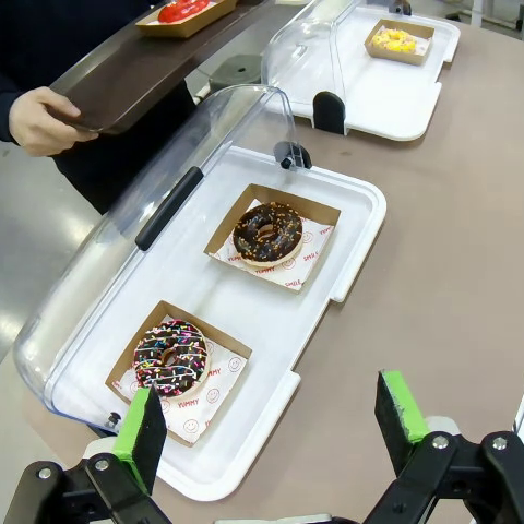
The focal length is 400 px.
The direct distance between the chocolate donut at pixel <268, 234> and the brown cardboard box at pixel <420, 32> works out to 62.8 cm.
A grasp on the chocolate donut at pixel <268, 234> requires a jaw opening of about 9.2 cm.
